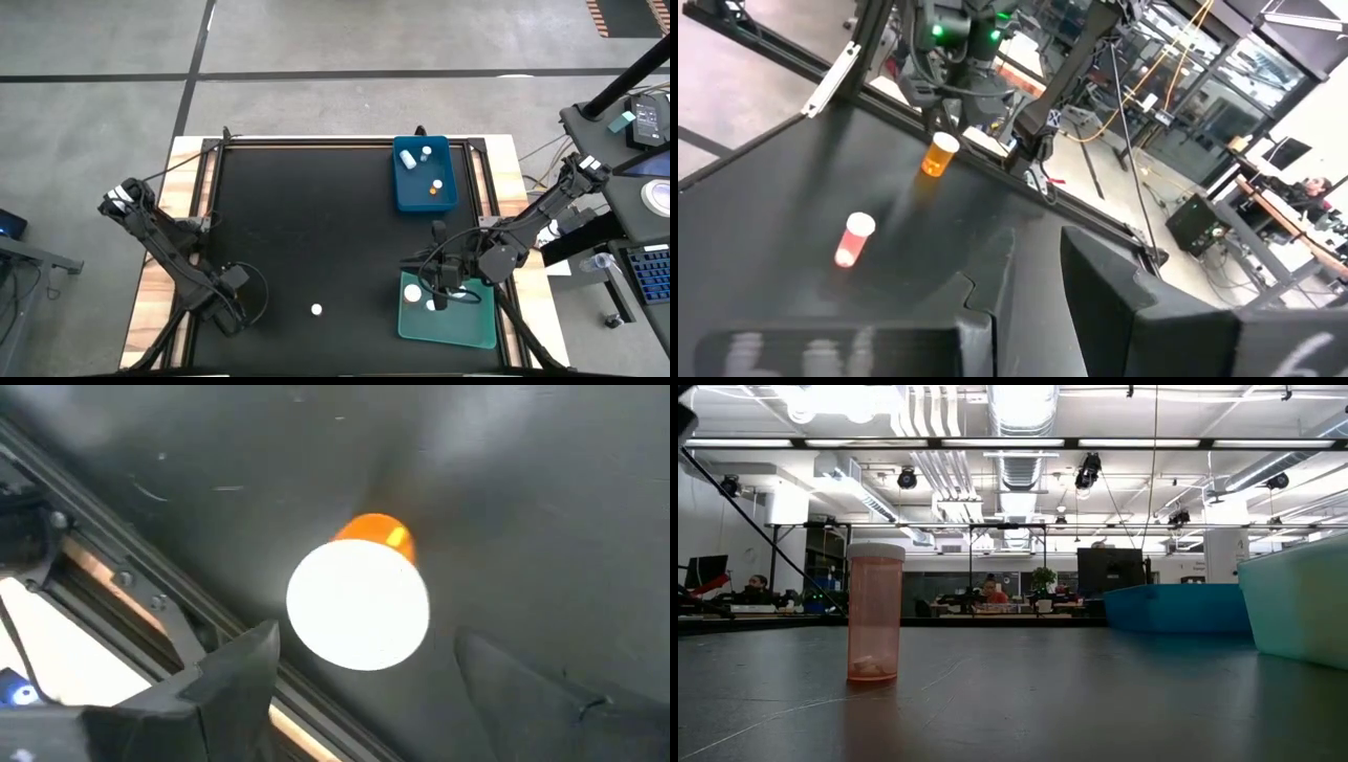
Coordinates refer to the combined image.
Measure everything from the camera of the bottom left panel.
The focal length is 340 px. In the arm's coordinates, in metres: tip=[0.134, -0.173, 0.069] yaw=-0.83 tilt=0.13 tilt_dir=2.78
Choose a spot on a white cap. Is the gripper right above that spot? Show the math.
White cap: at (359, 603)
Spot straight below the gripper: (369, 621)
Gap right in the picture ~ -0.004 m
Gap up in the picture ~ 0.006 m
Picture right, in the arm's axes = (cos(yaw), sin(yaw)) = (cos(-0.83), sin(-0.83)) = (0.675, -0.738)
Picture up, in the arm's axes = (-sin(yaw), cos(yaw)) = (0.738, 0.675)
Move = gap right * picture right + gap up * picture up = -0.004 * (0.675, -0.738) + 0.006 * (0.738, 0.675) = (0.002, 0.007) m
New position = tip + move = (0.134, -0.173) + (0.002, 0.007) = (0.136, -0.166) m
Length of the move = sqrt(0.002**2 + 0.007**2) = 0.007 m
Lined up (within 0.02 m)? 0.007 < 0.02, so yes
